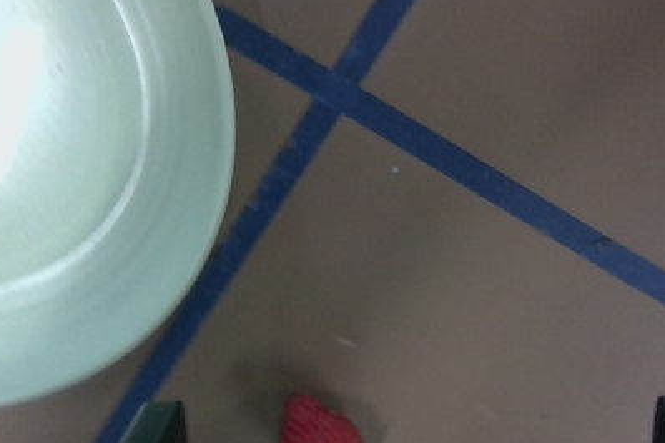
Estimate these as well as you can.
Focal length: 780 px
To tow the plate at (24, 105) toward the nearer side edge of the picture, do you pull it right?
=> No.
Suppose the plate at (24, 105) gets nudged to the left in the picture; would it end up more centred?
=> No.
